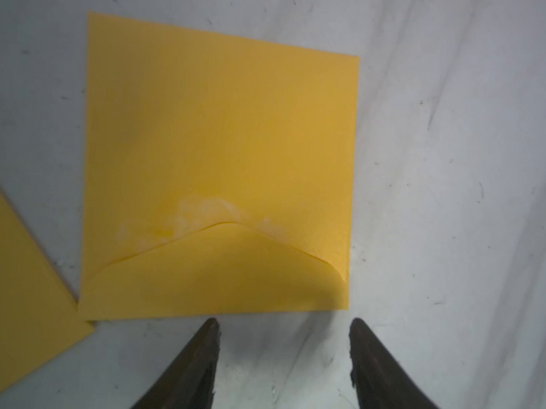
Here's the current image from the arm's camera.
The flat envelope @ <220, 141> lies at roughly 3.9 in from the camera.
The distance from the camera to the spot at pixel <361, 58> is 4.1 in.
The Euclidean distance from the spot at pixel <199, 385> to the flat envelope @ <220, 141> measures 3.3 in.
From the spot at pixel <187, 52> to the spot at pixel <33, 237> it is 3.5 in.
The spot at pixel <199, 385> is at a depth of 3.1 in.
Between the spot at pixel <451, 131> and the spot at pixel <361, 58>, the distance is 2.3 in.
From the viewpoint, the spot at pixel <451, 131> is farther than the spot at pixel <34, 127> by approximately 0.8 in.
The camera depth at the spot at pixel <187, 52> is 3.8 in.
